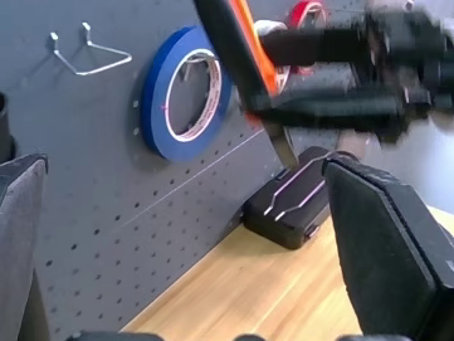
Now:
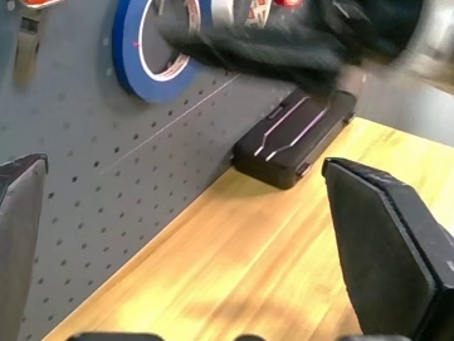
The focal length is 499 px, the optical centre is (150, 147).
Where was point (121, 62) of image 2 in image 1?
[148, 123]
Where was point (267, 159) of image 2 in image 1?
[276, 218]
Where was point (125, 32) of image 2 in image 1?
[154, 95]
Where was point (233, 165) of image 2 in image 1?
[242, 223]
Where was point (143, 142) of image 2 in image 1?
[161, 199]
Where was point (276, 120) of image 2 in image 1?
[284, 180]
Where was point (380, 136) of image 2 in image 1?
hidden
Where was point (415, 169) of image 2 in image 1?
hidden
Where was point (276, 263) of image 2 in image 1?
[284, 323]
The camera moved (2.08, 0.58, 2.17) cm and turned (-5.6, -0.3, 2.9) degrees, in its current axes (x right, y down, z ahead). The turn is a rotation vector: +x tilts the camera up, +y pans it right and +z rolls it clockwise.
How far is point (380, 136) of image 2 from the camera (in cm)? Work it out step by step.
Same point in image 1: hidden, so can't triangulate
Estimated depth: about 65.2 cm
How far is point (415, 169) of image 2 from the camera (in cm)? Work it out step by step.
Same point in image 1: hidden, so can't triangulate
Estimated depth: about 59.3 cm
